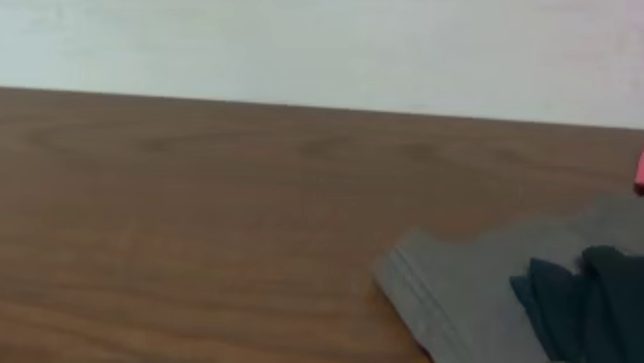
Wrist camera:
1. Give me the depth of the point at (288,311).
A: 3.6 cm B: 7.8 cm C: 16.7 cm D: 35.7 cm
D
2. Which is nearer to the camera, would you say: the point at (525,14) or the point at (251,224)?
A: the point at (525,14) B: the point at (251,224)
B
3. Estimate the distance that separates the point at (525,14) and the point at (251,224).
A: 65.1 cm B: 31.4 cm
B
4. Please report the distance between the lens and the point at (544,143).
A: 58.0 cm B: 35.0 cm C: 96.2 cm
A
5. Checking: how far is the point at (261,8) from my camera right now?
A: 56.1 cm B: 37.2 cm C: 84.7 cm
A
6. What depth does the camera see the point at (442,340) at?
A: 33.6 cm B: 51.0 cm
A
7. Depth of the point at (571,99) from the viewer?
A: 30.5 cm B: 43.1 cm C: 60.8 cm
C
